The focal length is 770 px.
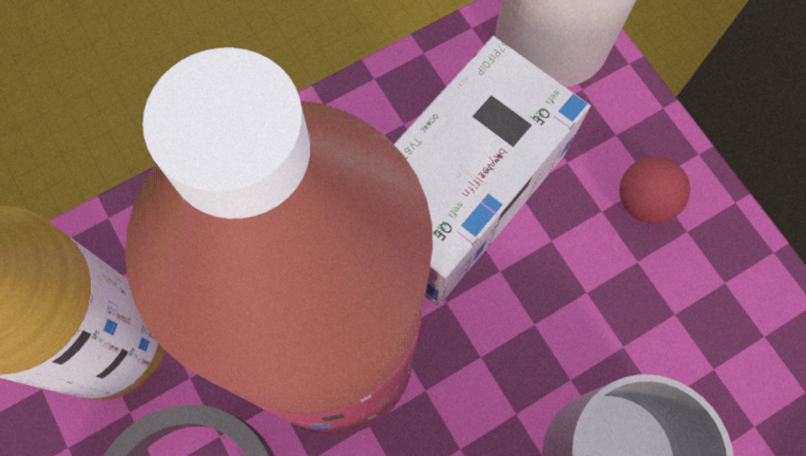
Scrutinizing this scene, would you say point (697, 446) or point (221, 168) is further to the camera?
point (697, 446)

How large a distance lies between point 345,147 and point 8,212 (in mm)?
193

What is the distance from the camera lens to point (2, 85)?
1.216 m

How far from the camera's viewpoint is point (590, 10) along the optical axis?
0.416m

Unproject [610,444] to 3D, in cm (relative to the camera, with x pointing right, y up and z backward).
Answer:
(11.4, -11.9, -42.7)

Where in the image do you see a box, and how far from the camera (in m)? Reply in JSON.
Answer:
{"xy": [486, 154], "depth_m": 0.406}

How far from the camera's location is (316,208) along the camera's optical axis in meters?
0.173

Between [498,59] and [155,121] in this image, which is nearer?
[155,121]

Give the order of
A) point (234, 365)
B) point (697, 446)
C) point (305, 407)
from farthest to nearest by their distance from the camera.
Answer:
point (697, 446)
point (305, 407)
point (234, 365)

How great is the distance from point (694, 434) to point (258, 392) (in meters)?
0.266

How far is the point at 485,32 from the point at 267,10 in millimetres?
833

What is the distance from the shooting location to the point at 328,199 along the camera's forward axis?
175 millimetres

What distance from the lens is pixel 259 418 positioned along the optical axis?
43.3cm

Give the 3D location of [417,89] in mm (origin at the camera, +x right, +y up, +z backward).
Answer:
(9, 89, -496)

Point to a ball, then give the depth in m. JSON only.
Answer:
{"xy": [654, 190], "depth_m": 0.437}

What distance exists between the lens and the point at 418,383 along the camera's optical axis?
0.440m

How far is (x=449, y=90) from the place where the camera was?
1.367 feet

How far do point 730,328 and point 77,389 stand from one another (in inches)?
14.16

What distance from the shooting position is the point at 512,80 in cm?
41.9
